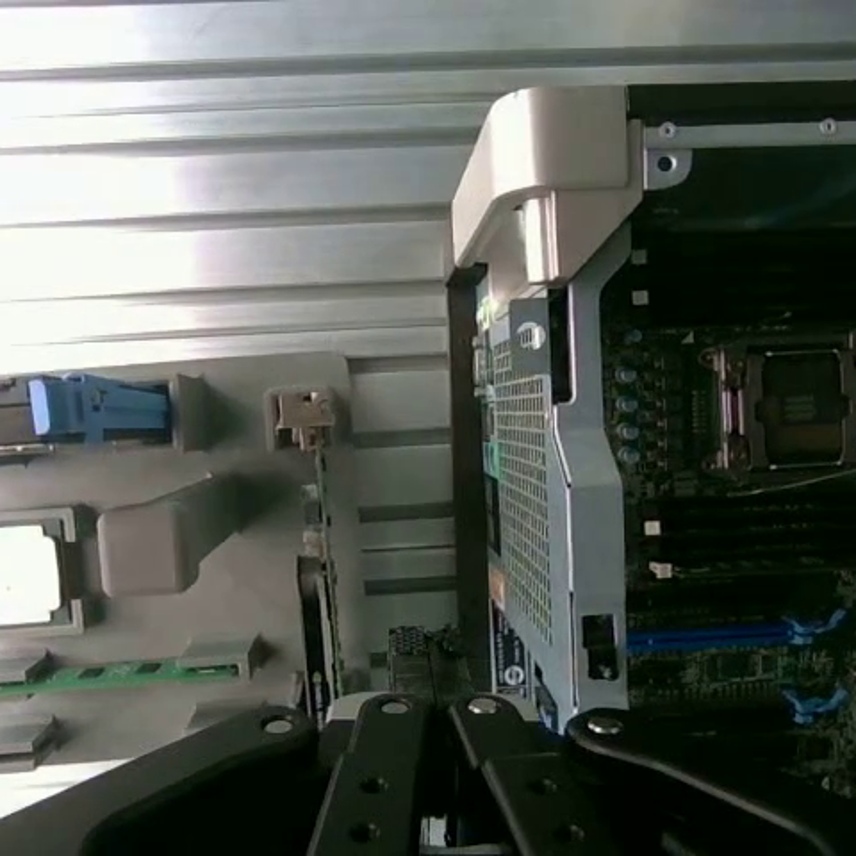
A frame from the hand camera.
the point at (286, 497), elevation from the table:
0.0 inches.
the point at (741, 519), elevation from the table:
0.8 inches.
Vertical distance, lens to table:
14.8 inches.
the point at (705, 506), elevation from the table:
0.8 inches.
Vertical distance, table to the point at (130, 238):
0.0 inches.
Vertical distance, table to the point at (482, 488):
0.6 inches.
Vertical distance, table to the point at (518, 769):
11.4 inches.
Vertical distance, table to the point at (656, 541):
1.3 inches.
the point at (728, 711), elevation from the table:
0.7 inches.
